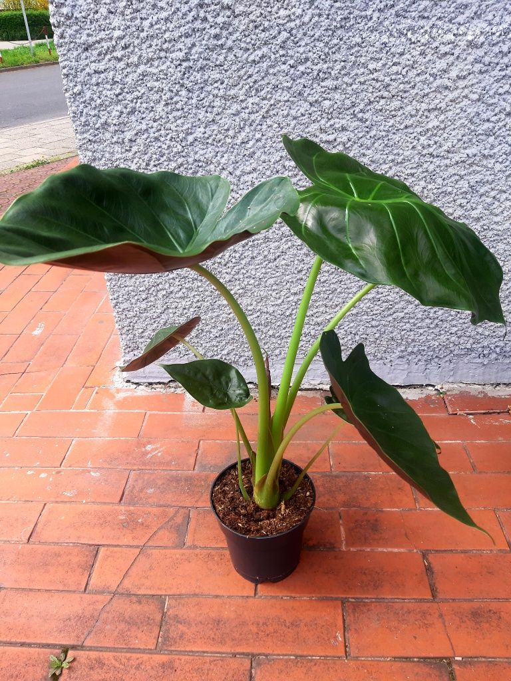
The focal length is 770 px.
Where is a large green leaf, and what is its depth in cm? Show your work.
Location: (390, 234)
Edges: (284, 144), (503, 316)
Span in pixels = sqrt((503 - 284)^2 + (316 - 144)^2) = 278 px
Actual span: about 30.2 cm
Distance = focal length * actual span / span in pixels = 770 * 30.2 / 278 = 83.6 cm
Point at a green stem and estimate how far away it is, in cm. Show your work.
Location: (259, 371)
Edges: (200, 265), (265, 473)
Span in pixels = sqrt((265 - 200)^2 + (473 - 265)^2) = 218 px
Actual span: about 27.8 cm
Distance = focal length * actual span / span in pixels = 770 * 27.8 / 218 = 98.2 cm
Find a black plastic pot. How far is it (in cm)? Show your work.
Location: (265, 548)
Edges: (235, 463), (277, 580)
Span in pixels = sqrt((277 - 235)^2 + (580 - 463)^2) = 124 px
Actual span: about 17.6 cm
Distance = focal length * actual span / span in pixels = 770 * 17.6 / 124 = 109.3 cm
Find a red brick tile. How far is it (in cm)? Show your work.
Location: (257, 620)
Edges: (164, 624), (341, 629)
Span in pixels = sqrt((341 - 164)^2 + (629 - 624)^2) = 177 px
Actual span: about 24.7 cm
Distance = focal length * actual span / span in pixels = 770 * 24.7 / 177 = 107.5 cm
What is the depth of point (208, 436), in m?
1.396
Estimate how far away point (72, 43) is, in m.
1.214
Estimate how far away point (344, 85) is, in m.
1.221
